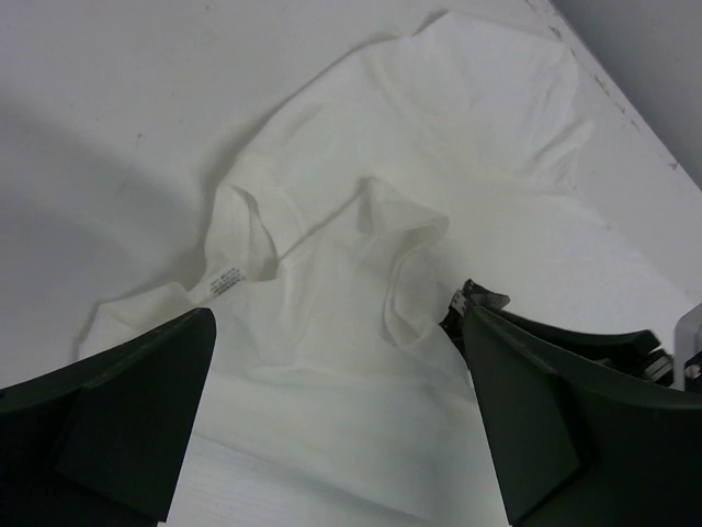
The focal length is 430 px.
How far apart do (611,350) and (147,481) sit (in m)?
0.251

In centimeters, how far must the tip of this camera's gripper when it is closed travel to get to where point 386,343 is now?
19.2

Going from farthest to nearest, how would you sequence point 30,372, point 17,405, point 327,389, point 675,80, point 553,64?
point 675,80
point 553,64
point 327,389
point 30,372
point 17,405

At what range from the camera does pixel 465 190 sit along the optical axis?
1.192ft

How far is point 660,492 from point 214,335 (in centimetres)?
13.2

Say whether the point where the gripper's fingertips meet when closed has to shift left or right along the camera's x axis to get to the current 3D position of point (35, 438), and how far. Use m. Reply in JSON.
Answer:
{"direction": "left", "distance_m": 0.045}

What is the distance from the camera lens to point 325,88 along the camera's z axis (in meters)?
0.300

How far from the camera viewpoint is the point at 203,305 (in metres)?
0.258

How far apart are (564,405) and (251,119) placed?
26.2 cm

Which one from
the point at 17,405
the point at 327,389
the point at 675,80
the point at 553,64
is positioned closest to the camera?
the point at 17,405

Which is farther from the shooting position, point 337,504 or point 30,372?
point 337,504

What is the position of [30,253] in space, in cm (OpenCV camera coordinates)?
(-18.0, -0.9, 23.6)

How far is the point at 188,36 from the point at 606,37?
0.418 m

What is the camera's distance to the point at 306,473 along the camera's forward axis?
0.314m

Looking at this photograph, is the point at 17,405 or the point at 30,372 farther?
the point at 30,372

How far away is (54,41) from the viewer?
0.235 meters

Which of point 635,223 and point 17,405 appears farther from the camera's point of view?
point 635,223

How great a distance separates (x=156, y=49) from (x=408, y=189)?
0.194 metres

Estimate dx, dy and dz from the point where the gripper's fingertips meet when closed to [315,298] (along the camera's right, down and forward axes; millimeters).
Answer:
(-22, 4, 156)

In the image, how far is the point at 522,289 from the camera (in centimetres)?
40.0

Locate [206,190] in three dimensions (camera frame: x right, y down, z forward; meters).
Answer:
(-0.094, -0.050, 0.273)

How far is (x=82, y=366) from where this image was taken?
0.094m

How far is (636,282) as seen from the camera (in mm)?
476

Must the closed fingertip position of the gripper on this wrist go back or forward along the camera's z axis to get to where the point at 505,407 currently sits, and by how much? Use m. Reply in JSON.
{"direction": "back", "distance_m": 0.040}

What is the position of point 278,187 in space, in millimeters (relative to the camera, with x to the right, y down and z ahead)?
(-51, -55, 286)

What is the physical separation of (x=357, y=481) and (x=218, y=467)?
10.8 centimetres

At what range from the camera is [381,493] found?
0.342m
